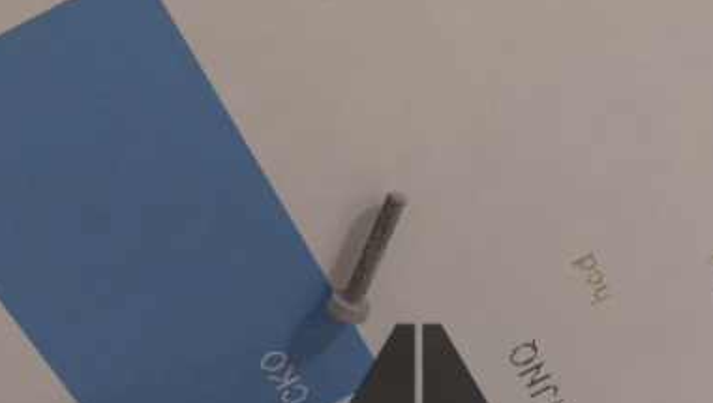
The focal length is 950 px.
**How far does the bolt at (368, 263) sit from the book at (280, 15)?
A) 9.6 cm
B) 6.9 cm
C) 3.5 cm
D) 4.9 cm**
C) 3.5 cm

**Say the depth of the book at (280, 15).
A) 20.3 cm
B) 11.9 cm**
B) 11.9 cm

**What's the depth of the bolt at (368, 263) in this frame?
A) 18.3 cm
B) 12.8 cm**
B) 12.8 cm

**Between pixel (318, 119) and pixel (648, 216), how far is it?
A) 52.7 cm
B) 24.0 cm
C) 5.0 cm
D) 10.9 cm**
C) 5.0 cm

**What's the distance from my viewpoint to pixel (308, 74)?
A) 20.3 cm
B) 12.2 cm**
B) 12.2 cm

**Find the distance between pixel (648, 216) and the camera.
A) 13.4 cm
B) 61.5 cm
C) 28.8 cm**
A) 13.4 cm

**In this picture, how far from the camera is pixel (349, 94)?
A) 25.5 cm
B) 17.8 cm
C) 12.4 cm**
C) 12.4 cm

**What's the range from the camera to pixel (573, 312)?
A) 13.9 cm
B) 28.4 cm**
A) 13.9 cm

